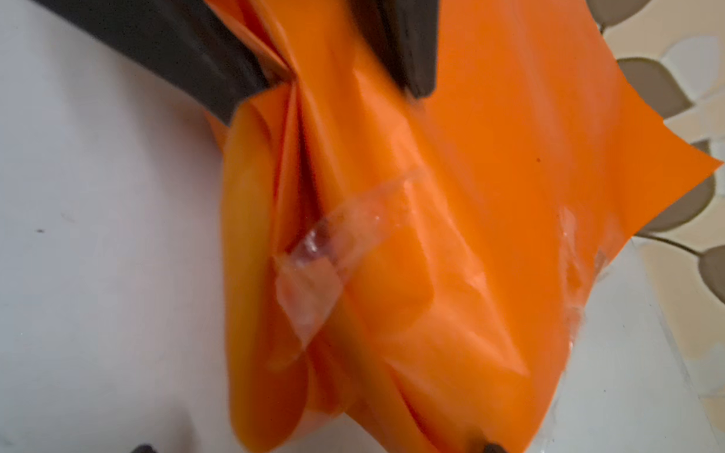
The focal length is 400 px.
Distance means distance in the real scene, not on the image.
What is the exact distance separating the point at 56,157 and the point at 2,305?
44mm

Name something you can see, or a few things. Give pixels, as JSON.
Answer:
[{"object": "clear tape strip", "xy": [327, 248]}]

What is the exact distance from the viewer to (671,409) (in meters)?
0.40

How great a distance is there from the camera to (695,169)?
0.21 metres

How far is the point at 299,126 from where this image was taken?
0.09 meters

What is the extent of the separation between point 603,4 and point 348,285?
494mm

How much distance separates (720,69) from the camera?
41.3cm

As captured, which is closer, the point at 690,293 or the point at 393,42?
the point at 393,42

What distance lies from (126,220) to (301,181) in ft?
0.24

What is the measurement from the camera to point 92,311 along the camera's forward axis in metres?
0.11

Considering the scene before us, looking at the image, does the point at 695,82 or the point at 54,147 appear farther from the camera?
the point at 695,82

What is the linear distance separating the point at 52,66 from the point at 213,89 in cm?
8.5

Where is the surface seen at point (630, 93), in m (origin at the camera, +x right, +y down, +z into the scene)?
(0.135, -0.063, 0.223)

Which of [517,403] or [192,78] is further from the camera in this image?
[517,403]

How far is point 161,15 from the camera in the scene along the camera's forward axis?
2.50 inches

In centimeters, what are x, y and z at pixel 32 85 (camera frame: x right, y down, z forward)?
(-10.3, -4.1, 11.3)

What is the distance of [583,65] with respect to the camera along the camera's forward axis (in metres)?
0.20

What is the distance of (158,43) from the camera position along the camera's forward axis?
6.7cm
